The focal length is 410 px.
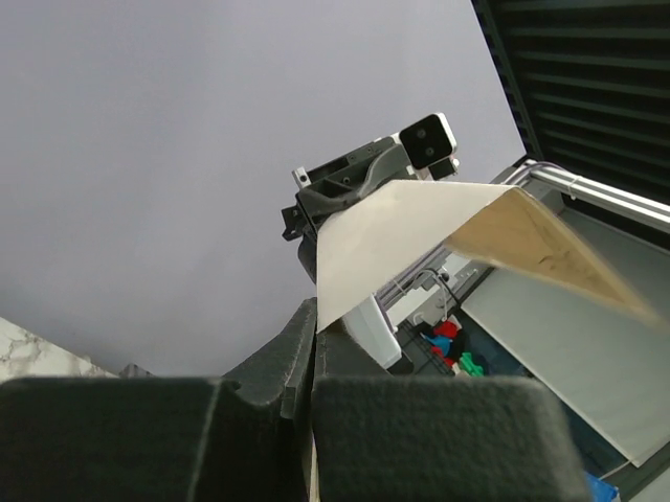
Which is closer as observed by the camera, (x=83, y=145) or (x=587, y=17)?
(x=83, y=145)

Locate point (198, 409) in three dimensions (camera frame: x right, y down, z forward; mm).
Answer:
(-11, 12, 33)

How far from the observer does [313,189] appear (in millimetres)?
339

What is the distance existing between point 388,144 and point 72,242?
1.905ft

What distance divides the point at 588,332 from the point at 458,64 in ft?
7.89

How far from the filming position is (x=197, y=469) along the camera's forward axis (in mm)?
32

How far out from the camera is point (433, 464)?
2.9 cm

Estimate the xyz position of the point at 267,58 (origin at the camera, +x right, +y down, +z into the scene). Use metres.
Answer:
(-0.113, -0.314, 0.646)

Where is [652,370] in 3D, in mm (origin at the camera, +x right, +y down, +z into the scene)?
(1746, 638, 2255)

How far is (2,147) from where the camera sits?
0.58 metres

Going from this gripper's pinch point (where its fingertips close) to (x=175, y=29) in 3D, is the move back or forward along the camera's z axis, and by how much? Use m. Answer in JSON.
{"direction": "forward", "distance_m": 0.438}

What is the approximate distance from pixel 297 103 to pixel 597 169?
2.82m

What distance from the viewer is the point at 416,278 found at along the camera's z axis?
930 mm

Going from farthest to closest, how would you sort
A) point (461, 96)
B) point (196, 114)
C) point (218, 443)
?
point (461, 96)
point (196, 114)
point (218, 443)

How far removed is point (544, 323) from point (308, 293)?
7.846 ft

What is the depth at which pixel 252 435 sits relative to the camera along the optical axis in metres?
0.05

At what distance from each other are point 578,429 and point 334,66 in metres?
2.50

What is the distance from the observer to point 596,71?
7.208 ft

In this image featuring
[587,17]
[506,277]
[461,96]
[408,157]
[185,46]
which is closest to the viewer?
[408,157]

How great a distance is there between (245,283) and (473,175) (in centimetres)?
54.3

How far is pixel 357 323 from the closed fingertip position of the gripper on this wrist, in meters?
0.41

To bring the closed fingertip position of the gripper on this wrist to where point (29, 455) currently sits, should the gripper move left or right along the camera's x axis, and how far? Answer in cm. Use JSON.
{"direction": "left", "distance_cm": 1.6}

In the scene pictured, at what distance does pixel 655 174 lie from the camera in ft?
7.92

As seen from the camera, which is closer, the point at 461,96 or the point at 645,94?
the point at 461,96

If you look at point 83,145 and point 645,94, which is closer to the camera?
point 83,145

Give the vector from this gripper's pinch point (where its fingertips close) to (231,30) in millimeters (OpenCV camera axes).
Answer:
(-154, -358, 463)

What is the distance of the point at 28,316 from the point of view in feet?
2.27
